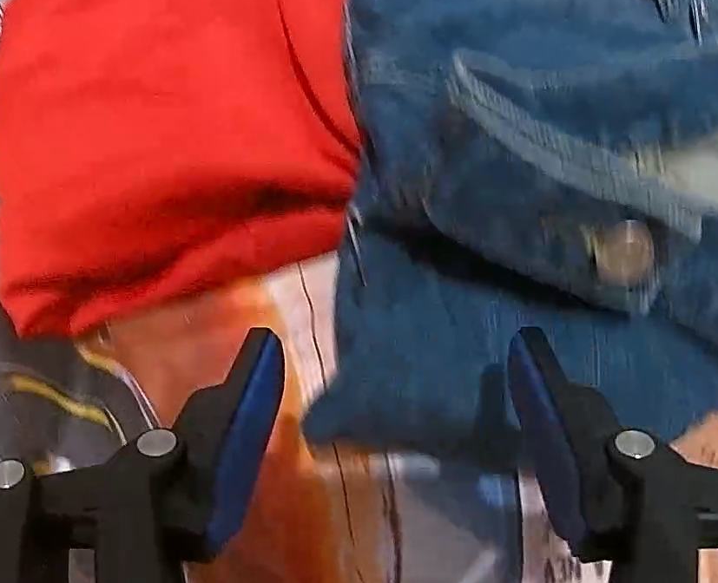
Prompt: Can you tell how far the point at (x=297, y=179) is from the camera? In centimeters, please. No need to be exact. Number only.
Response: 23

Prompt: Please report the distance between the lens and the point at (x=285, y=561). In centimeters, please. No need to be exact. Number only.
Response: 18

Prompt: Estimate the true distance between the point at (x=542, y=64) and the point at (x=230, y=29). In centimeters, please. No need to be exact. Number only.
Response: 16

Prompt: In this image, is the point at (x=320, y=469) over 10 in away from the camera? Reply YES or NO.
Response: NO

